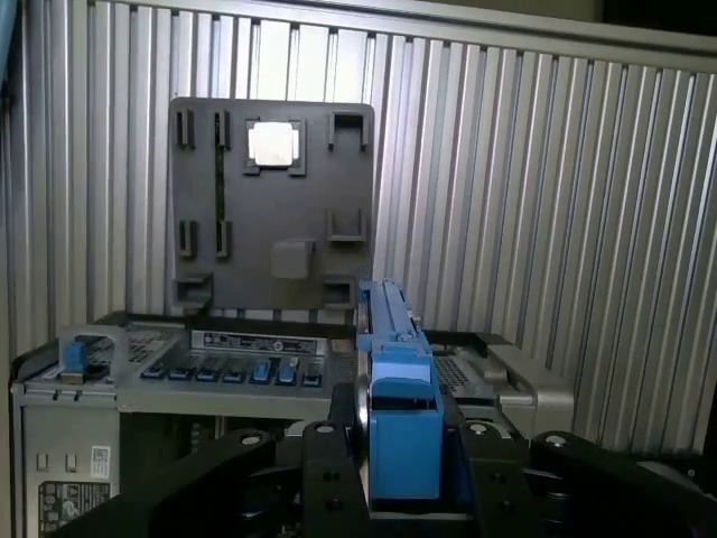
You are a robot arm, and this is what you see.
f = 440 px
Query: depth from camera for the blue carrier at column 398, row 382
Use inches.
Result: 5 inches from the camera.
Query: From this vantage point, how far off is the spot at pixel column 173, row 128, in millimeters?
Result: It's about 425 millimeters away.
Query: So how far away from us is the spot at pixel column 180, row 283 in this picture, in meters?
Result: It's roughly 0.44 meters from the lens.
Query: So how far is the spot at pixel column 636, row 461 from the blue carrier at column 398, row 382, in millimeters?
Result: They're about 578 millimeters apart.
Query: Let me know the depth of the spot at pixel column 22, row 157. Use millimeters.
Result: Depth: 448 millimeters.
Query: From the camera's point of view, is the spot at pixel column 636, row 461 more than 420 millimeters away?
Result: Yes.
